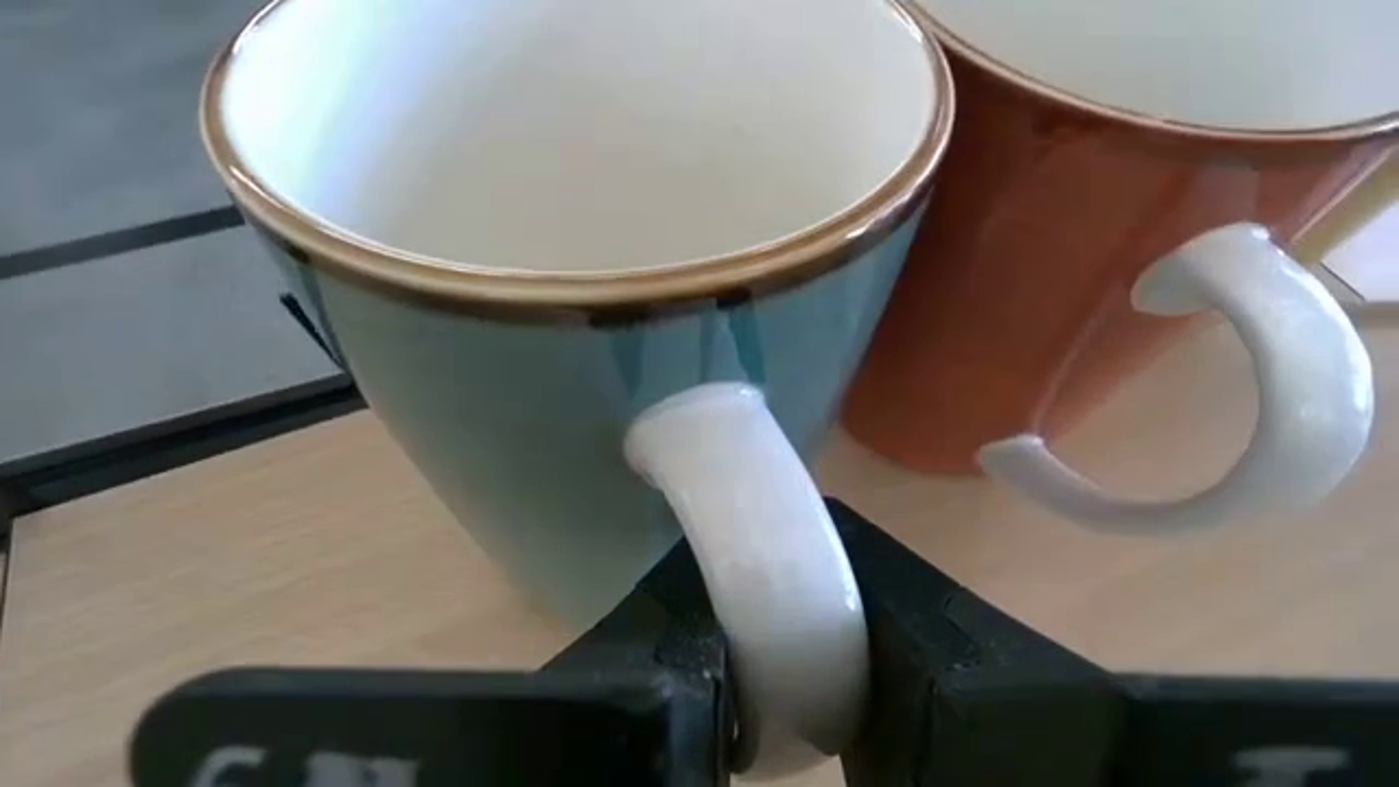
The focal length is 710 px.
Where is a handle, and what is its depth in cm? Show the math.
Position in the image: (711, 451)
Edges: (708, 591), (841, 546)
Size in the image = sqrt((841 - 708)^2 + (591 - 546)^2) = 140 px
Real size: about 1.4 cm
Distance = focal length * real size / size in the image = 710 * 1.4 / 140 = 7.1 cm
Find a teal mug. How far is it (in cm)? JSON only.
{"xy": [600, 315], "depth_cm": 7.3}
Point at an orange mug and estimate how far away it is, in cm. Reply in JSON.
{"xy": [1207, 127], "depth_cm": 9.4}
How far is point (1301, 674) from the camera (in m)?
0.174
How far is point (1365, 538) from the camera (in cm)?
19.6
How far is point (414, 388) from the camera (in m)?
0.087
